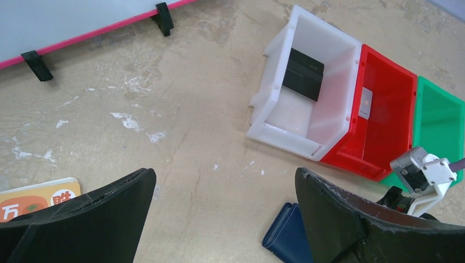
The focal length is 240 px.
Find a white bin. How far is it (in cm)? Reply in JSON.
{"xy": [299, 124], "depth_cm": 37.7}
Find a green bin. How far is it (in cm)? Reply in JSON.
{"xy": [440, 108], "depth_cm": 41.8}
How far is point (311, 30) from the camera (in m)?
0.333
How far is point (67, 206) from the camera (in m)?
0.082
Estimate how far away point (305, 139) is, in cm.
32.5
